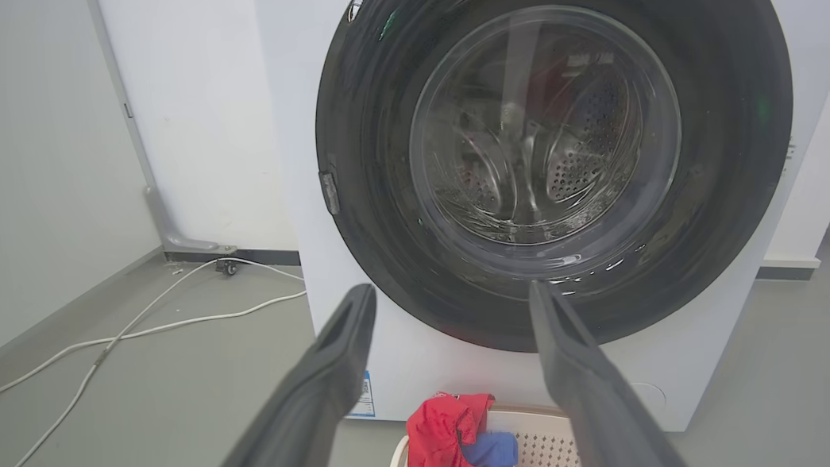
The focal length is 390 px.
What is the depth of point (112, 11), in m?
0.88
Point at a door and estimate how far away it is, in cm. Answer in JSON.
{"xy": [727, 150], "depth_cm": 39.8}
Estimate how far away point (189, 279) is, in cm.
112.9
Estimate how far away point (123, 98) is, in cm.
98.0
